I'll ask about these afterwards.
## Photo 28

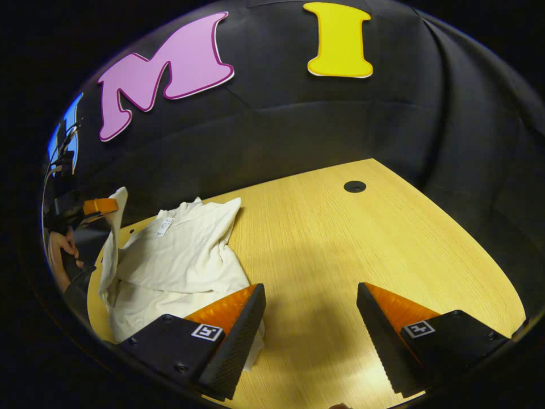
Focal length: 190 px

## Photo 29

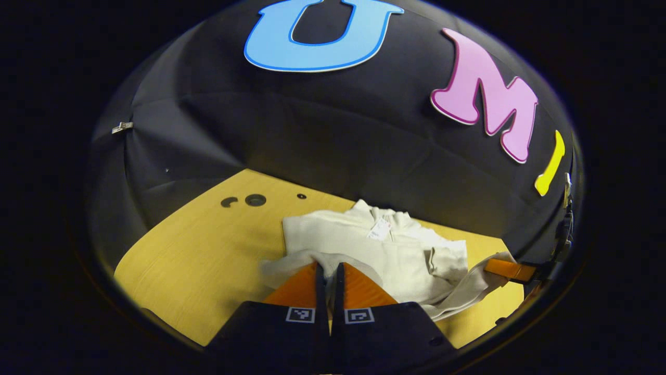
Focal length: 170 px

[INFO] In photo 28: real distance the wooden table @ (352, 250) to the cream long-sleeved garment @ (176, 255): 0.355 m
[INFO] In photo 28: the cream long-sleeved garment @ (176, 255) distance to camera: 0.348 m
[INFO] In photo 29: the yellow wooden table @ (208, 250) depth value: 0.221 m
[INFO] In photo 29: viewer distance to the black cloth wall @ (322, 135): 0.328 m
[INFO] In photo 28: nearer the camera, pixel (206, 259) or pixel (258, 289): pixel (258, 289)
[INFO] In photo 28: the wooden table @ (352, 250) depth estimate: 0.260 m
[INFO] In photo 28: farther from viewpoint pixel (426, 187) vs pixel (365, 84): pixel (426, 187)
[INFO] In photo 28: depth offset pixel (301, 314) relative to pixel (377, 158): -0.304 m
